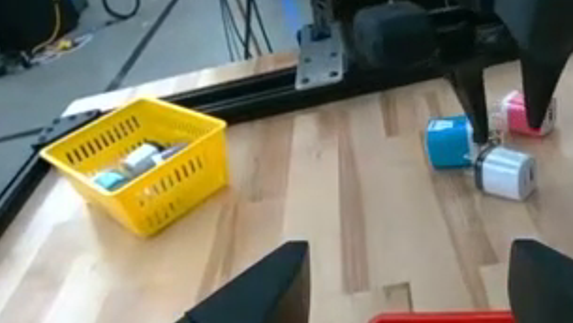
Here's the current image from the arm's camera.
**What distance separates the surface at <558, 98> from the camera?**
495 mm

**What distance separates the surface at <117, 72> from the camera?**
3602 mm

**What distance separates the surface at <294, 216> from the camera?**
465 mm

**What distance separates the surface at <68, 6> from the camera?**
4349 mm

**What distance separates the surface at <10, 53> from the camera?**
4118 mm

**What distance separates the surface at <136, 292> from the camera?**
448 mm

